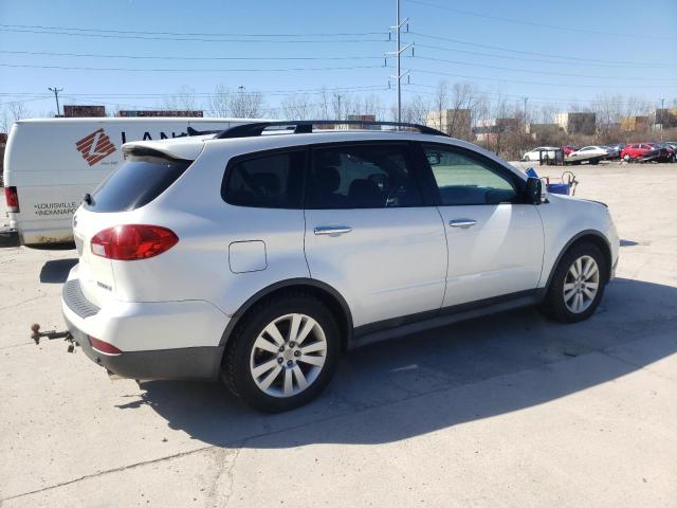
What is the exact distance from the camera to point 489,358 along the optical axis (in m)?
4.21

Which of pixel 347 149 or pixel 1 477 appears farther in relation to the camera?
pixel 347 149

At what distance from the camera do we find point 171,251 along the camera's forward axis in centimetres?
290

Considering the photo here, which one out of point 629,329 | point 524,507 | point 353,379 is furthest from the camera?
point 629,329

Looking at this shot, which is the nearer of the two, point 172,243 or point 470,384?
point 172,243

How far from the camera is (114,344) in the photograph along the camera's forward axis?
292 cm

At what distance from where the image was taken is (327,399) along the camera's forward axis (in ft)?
11.8

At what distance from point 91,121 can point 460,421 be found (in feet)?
22.9

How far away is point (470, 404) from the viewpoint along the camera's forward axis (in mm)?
3471

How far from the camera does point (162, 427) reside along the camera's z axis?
3.31 m

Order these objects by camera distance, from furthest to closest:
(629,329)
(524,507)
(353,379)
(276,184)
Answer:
(629,329), (353,379), (276,184), (524,507)

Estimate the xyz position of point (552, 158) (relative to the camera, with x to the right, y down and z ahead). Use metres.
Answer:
(18.02, -8.06, 44.69)

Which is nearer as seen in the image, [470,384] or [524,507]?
[524,507]

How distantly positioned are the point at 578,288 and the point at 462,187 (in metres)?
1.55

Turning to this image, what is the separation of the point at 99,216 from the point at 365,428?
2.04 meters

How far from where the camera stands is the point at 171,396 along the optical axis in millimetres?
3715

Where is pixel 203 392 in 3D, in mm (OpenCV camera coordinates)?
(-957, 979, 3768)

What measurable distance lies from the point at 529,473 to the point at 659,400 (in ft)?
4.33

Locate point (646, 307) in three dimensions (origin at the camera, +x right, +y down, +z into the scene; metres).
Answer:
(3.11, 0.54, 5.36)

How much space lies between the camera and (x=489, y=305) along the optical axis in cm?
430

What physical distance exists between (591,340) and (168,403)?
3.43 meters

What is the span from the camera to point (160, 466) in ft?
9.52

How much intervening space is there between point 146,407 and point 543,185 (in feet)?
11.4
